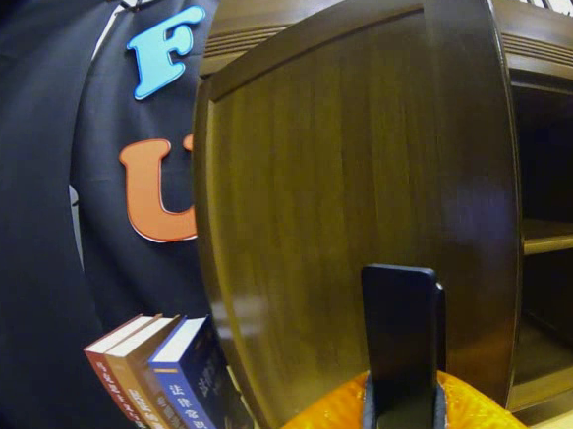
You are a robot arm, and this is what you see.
Question: Would you say the point at x=468, y=416 sits under 0.03 meters away from the camera?
Answer: no

Question: What depth does the camera see the point at x=514, y=212 at? In m, please.
Answer: 0.101

Question: Which one is farther, camera-wise: the point at x=496, y=391 or the point at x=167, y=168?
Answer: point at x=167, y=168

Question: what's the real distance the point at x=438, y=26 to the point at x=496, y=391
In m, please.
Answer: 0.212

Question: What is the distance between the camera and the point at x=438, y=26? In m, please.
Answer: 0.115

Question: In the actual world, the point at x=167, y=168 is how far from the point at x=468, y=416? In m, please.
Answer: 0.797

Question: The point at x=482, y=52 is how far from the camera? In m, please.
Answer: 0.102

